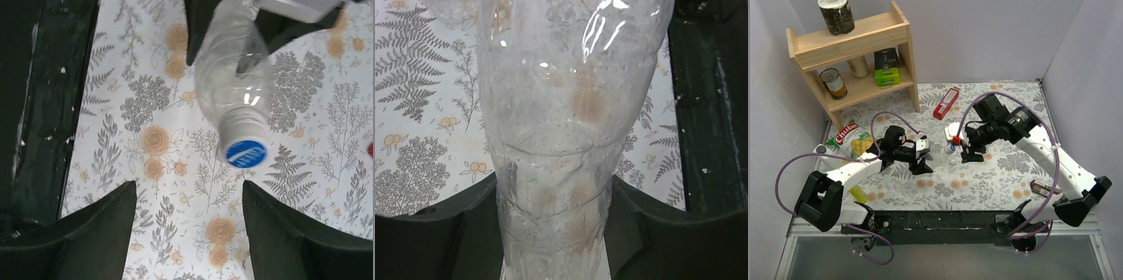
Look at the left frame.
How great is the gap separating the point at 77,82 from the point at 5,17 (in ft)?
0.381

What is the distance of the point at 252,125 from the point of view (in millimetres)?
158

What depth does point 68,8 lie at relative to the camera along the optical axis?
1.195 ft

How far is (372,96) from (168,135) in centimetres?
33.2

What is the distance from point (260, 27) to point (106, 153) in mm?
254

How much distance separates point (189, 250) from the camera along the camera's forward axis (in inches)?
16.00

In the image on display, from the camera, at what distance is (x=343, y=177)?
43.0 cm

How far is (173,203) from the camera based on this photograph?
39.8 centimetres

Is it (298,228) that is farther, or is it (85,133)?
(85,133)

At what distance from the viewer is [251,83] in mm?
179

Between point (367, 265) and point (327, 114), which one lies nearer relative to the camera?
point (367, 265)

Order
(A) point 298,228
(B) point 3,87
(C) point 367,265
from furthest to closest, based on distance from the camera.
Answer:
(B) point 3,87 > (A) point 298,228 > (C) point 367,265

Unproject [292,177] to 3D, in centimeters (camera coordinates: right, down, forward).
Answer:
(16.7, 5.9, 41.9)

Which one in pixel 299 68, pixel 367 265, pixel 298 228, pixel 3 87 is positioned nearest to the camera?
pixel 367 265

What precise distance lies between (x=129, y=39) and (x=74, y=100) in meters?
0.111

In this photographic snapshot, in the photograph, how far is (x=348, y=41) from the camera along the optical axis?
1.359 feet

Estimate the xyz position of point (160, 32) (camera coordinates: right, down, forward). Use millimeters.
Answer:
(-35, -147, 379)

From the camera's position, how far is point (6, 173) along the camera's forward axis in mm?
366

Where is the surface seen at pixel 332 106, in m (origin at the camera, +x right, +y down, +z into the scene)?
(0.228, -0.052, 0.419)

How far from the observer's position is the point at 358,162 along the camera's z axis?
43.2cm

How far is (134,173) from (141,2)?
9.26 inches

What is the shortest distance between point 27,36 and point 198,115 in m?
0.248

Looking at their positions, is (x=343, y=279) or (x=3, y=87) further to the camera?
(x=3, y=87)
